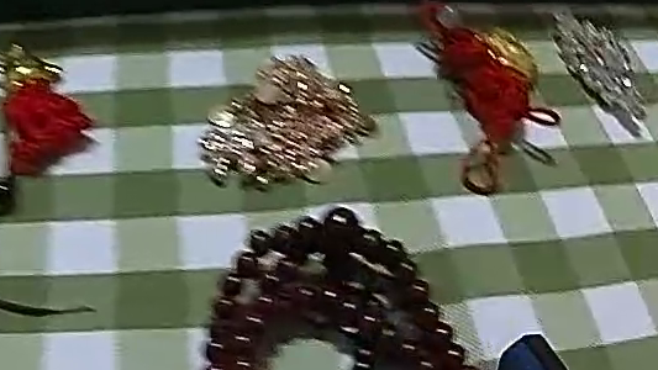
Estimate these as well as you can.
If the gold brooch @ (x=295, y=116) should be pushed toward the red tassel charm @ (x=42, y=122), do the fingers go on its left or right side in the camera image?
=> right
Of the gold brooch and the red tassel charm, how many sit further right in the photo than the red tassel charm: none or one?
=> one
